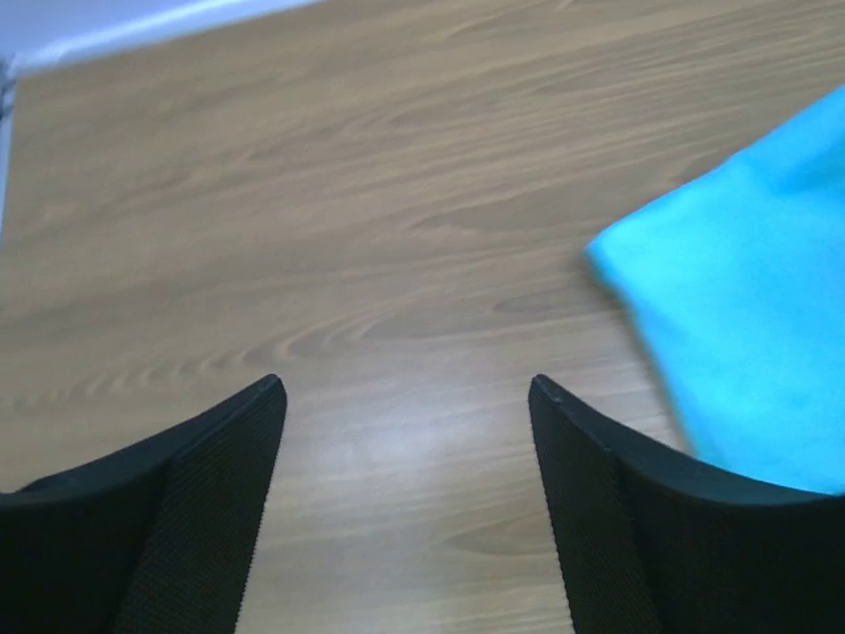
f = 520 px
The left-right offset of the teal cloth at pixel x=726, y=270 with respect to the end effector is 19.7 cm to the right.
The approach-axis offset between the TCP and the teal cloth is 15.3 cm.
